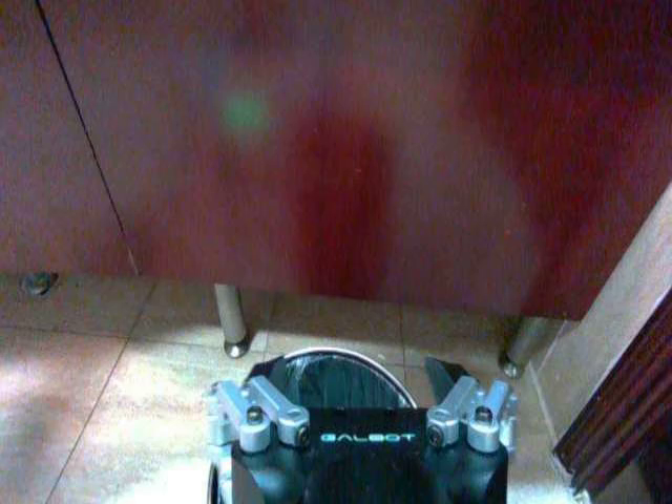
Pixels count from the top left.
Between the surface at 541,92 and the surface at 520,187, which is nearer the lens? The surface at 541,92.
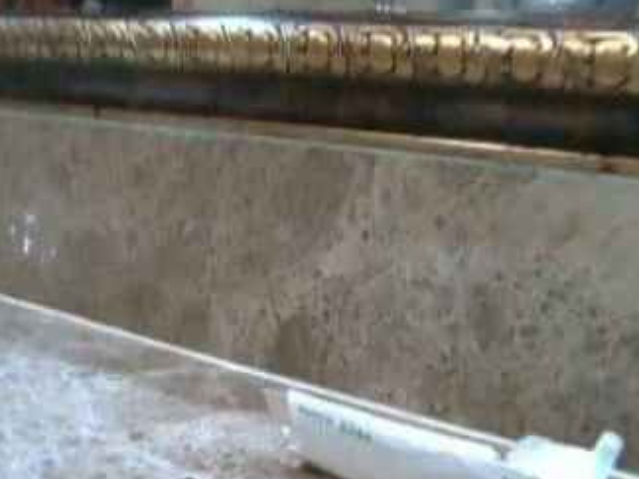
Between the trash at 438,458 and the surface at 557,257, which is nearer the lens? The trash at 438,458.
